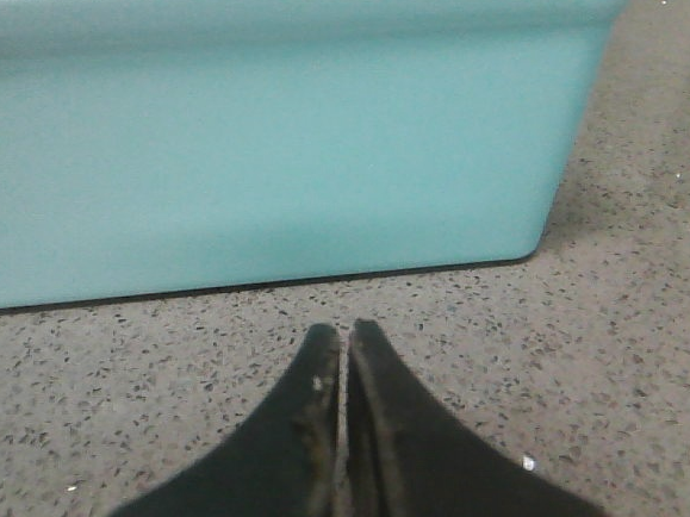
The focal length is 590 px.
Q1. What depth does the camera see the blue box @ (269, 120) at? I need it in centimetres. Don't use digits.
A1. Sixteen centimetres.

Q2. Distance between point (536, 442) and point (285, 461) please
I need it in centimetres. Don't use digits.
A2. Eleven centimetres.

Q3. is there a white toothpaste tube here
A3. No.

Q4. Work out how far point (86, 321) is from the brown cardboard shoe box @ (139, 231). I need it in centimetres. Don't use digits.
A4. Not visible.

